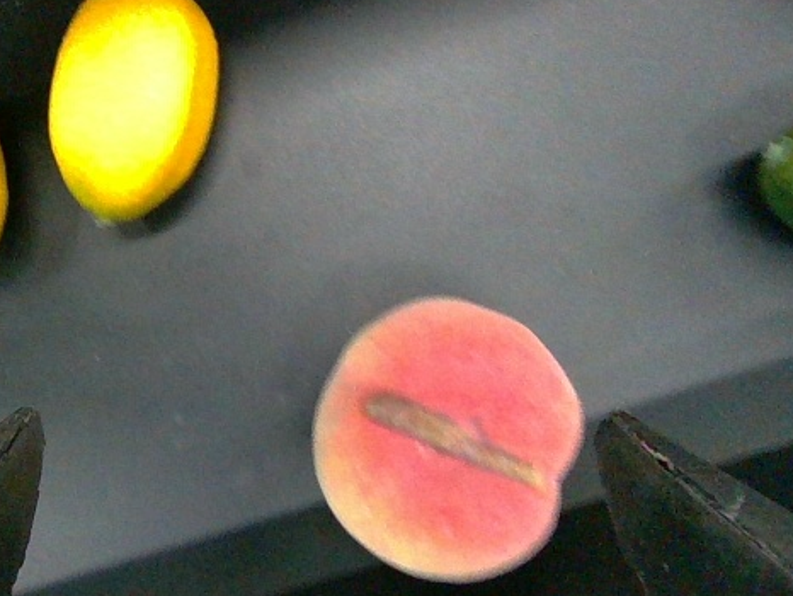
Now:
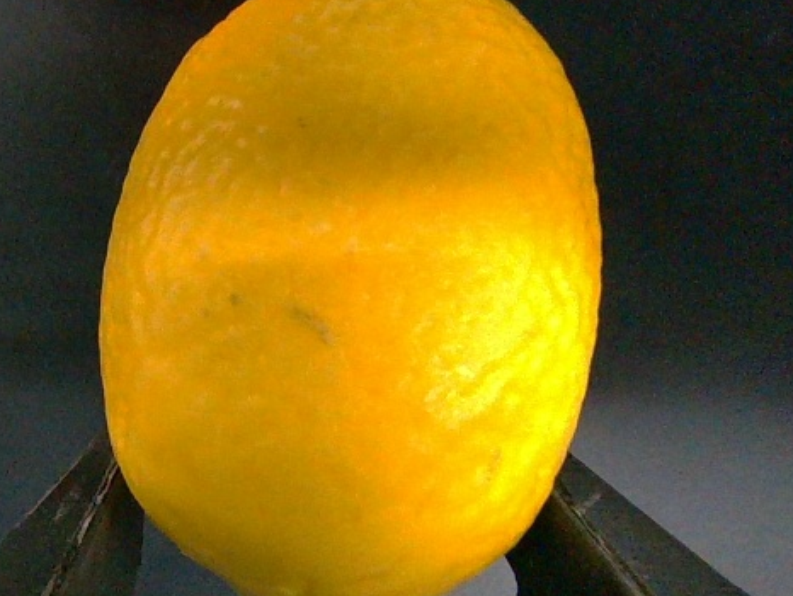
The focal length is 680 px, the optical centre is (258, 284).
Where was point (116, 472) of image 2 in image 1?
on the gripper
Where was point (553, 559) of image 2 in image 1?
on the gripper
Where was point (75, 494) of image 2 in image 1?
on the gripper
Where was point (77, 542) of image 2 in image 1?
on the gripper
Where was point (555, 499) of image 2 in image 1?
on the gripper
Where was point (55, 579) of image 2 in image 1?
on the gripper
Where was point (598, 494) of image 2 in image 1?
on the gripper
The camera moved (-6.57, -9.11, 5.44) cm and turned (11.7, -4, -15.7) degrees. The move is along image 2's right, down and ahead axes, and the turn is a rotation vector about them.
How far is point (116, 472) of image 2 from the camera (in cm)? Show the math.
Match in image 1: it moves with the camera, so can't triangulate
Estimated depth: about 8.1 cm
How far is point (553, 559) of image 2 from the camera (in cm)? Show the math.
Match in image 1: it moves with the camera, so can't triangulate
Estimated depth: about 7.8 cm
